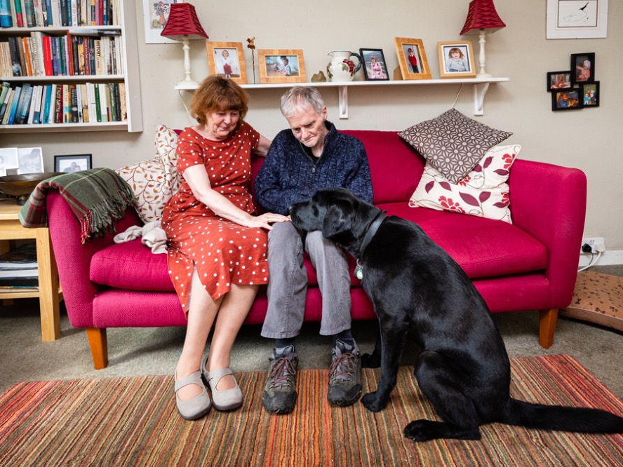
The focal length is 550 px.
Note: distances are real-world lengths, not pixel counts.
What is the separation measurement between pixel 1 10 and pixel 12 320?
1467 mm

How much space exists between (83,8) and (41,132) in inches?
26.8

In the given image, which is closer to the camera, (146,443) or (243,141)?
(146,443)

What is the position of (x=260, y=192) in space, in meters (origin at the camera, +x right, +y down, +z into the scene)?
(-0.20, -0.16, 2.17)

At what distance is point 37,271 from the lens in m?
2.43

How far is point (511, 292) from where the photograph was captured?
1994 mm

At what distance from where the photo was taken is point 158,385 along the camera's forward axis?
1864 millimetres

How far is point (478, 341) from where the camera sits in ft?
4.52

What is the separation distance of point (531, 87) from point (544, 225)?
4.38 ft

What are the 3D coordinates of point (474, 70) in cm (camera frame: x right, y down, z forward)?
(86, -86, 286)

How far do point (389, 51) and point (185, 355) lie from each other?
199cm

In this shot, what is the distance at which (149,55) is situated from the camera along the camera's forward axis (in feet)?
9.47

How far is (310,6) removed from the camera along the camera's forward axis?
2.88 m

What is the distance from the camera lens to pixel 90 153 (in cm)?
296

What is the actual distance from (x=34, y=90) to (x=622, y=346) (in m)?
2.89

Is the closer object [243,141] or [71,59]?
[243,141]

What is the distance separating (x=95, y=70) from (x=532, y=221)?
2.18 meters

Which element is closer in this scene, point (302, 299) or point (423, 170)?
point (302, 299)

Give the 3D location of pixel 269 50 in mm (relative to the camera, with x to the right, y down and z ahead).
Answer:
(-211, -936, 2804)

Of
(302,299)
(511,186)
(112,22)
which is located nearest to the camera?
(302,299)

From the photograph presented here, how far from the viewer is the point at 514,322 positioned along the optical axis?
235 centimetres

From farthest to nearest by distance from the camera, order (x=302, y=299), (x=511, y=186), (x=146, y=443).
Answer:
(x=511, y=186) → (x=302, y=299) → (x=146, y=443)

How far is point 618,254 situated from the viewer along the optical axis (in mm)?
3227
